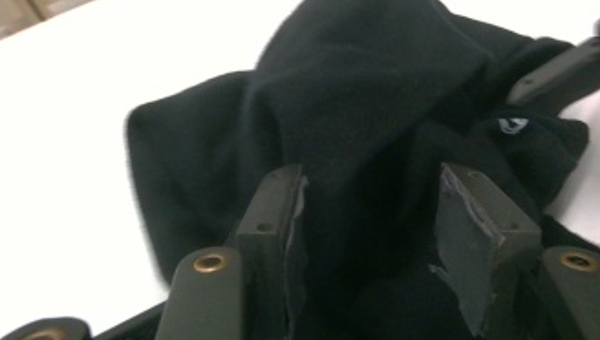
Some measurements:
Point (520, 300): less than 38 millimeters from camera? (Y/N)
N
Find which of point (584, 105) and point (79, 110) lies farther from the camera.
point (79, 110)
how far away is point (10, 222) from the camera in this shot
In millimeters, please.
about 204 millimeters
By how much does the camera's distance to point (11, 13) exceed its distance to point (593, 229)? In millimeters, please.
about 1044 millimeters
Work out how far point (562, 161) is from the camera's viewpoint. In millimeters, please.
about 157 millimeters
